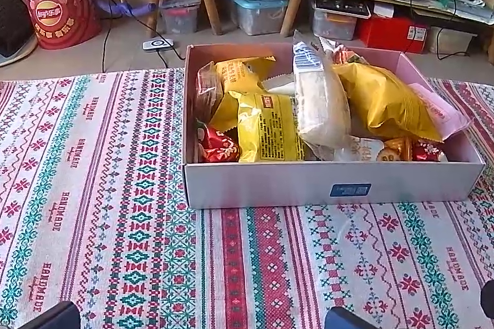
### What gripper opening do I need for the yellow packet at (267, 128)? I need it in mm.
Just about 45 millimeters.

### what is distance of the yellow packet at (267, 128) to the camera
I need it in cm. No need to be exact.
I'd say 27 centimeters.

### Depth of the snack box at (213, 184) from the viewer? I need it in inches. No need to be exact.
The snack box at (213, 184) sits about 11 inches away.

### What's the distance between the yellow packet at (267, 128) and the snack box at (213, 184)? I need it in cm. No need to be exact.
The distance is about 6 centimeters.

